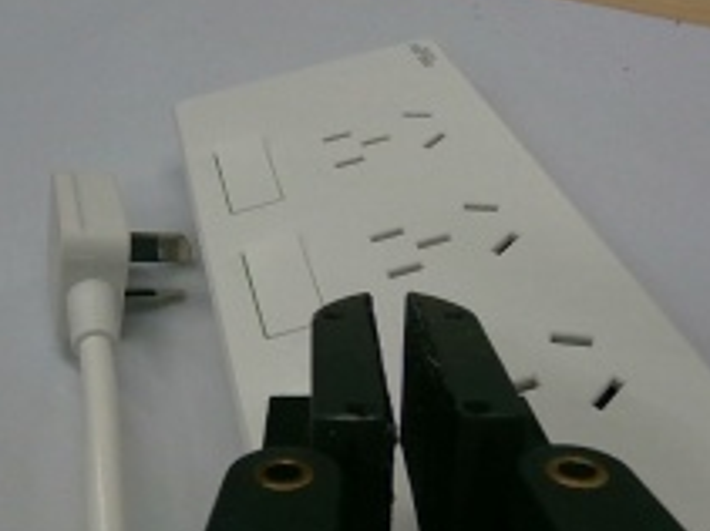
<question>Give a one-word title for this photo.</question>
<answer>Electricity</answer>
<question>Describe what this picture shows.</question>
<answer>A black two-fingered gripper is held over a white power strip, with a white plug and its cord lying to the left on a pale surface.</answer>
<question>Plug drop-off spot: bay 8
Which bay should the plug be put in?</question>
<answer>The plug should go in bay 8.</answer>
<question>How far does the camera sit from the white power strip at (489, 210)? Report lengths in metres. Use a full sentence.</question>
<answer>Measured from the camera, the white power strip at (489, 210) is 0.173 m away.</answer>
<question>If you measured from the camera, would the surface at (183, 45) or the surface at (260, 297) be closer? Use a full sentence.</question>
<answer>Of the surface at (260, 297) and the surface at (183, 45), the one nearer the lens is the surface at (260, 297).</answer>
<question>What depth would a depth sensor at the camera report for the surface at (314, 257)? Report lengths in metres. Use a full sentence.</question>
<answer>The range from the camera to the surface at (314, 257) is 0.168 m.</answer>
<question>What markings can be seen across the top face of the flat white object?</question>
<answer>It has groups of short dark slots and thin rectangular outlines.</answer>
